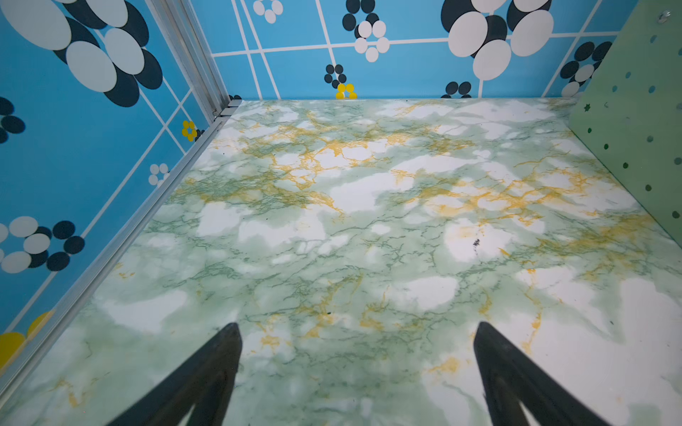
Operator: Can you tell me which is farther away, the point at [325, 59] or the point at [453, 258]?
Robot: The point at [325, 59].
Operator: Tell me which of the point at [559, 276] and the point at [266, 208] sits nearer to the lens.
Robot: The point at [559, 276].
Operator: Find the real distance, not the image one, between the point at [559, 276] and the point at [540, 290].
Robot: 0.022m.
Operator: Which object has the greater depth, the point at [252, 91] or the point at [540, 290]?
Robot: The point at [252, 91].
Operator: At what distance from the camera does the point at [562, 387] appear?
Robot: 0.064m.
